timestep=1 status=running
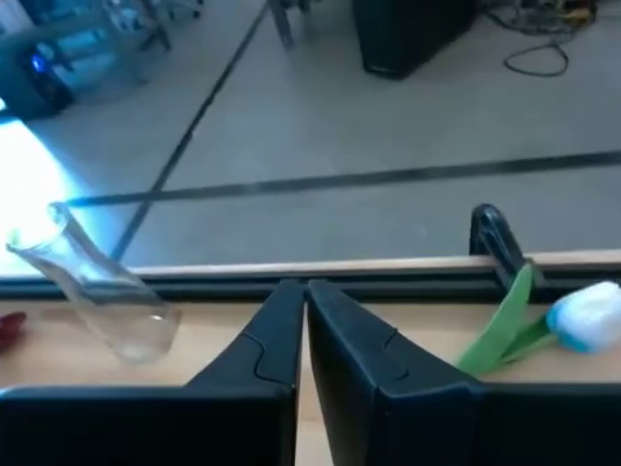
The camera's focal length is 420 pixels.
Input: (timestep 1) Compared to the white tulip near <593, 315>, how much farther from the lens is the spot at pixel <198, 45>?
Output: 287 centimeters
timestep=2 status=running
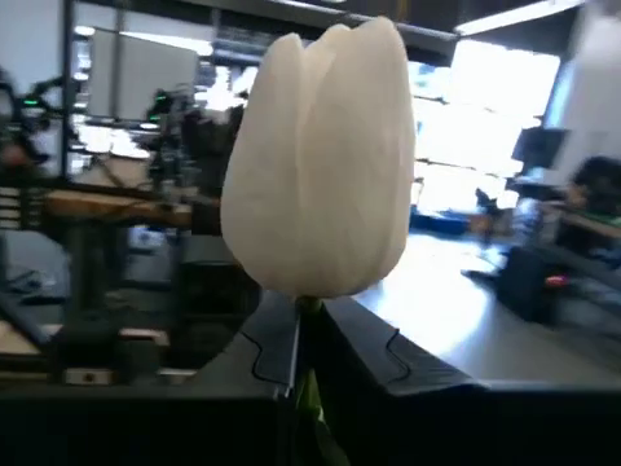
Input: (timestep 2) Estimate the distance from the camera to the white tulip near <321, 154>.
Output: 8 centimeters
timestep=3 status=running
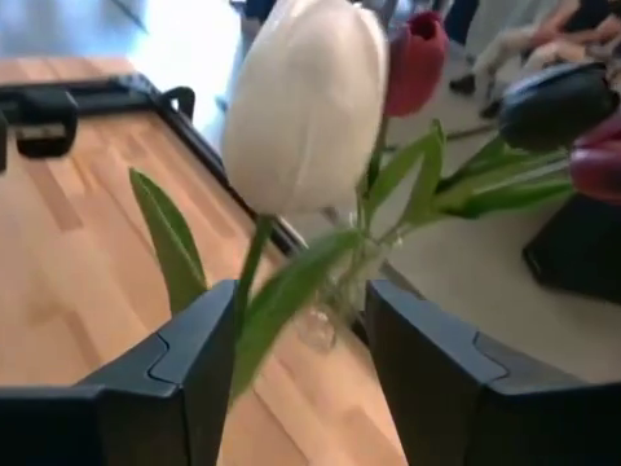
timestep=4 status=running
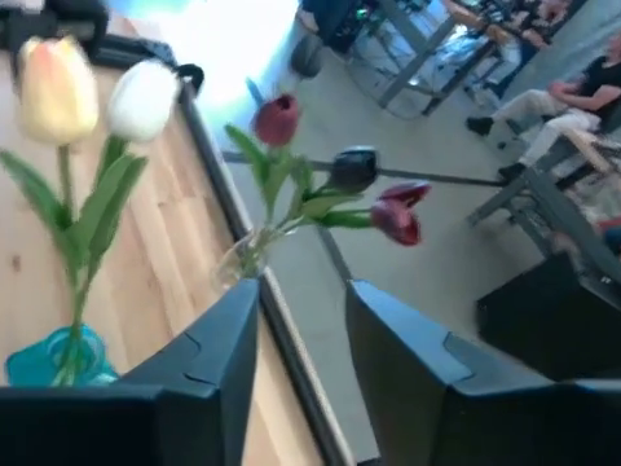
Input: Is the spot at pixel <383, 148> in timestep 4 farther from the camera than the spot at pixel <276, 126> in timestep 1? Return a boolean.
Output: true
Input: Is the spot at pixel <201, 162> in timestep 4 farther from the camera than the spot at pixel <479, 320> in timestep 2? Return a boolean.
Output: false
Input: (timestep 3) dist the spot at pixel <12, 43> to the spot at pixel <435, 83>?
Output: 275 centimeters
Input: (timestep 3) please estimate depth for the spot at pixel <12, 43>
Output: 213 centimeters
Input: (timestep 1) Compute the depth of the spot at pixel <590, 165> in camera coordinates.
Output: 147 centimeters
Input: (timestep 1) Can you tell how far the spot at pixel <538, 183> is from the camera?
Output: 147 centimeters
